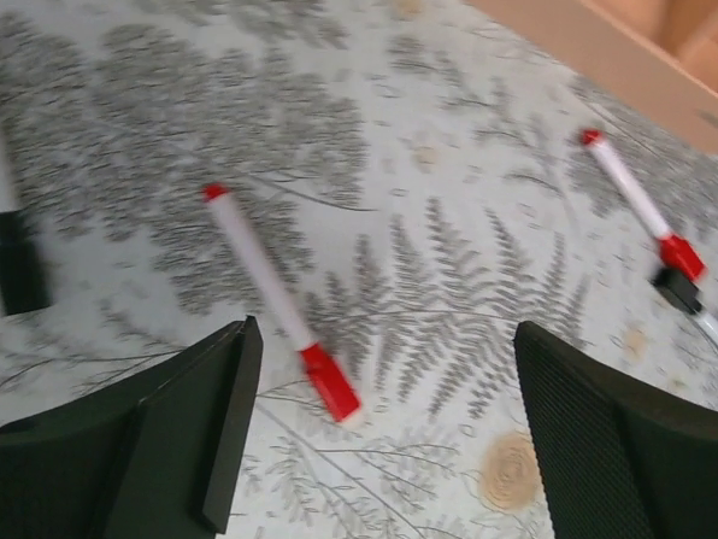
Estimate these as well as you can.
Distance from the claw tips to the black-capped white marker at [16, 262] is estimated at 4.9 inches.
